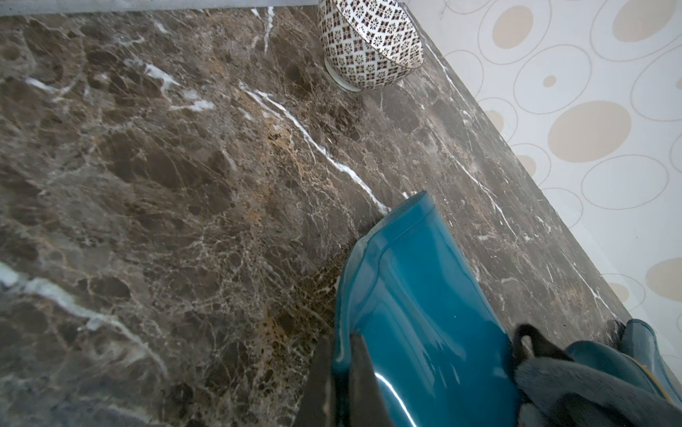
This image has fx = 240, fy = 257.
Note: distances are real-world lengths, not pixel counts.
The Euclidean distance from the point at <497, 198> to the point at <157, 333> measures 41.5 centimetres.
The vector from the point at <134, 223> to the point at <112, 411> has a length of 7.6 centimetres.
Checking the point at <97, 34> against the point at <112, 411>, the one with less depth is the point at <112, 411>.
